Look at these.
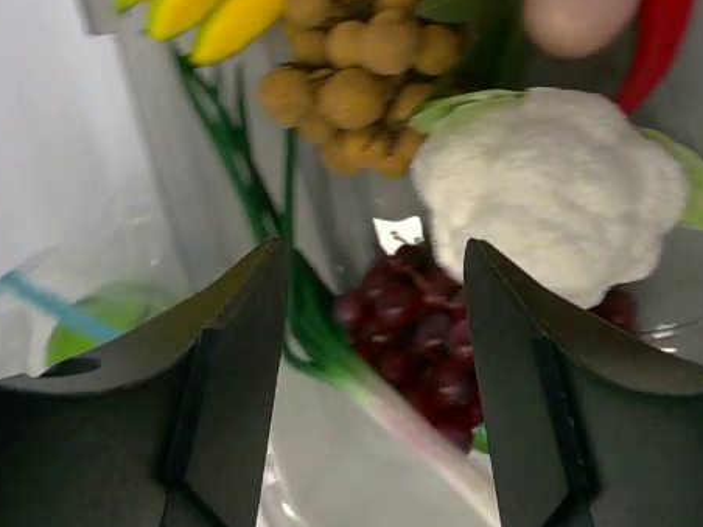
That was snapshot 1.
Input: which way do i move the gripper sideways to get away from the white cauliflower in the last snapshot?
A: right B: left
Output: B
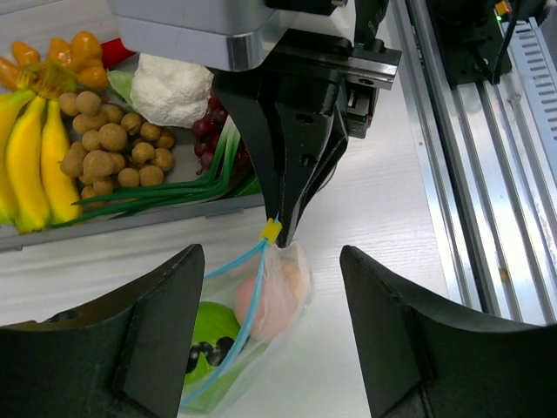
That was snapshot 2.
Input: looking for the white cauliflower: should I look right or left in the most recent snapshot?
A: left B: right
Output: A
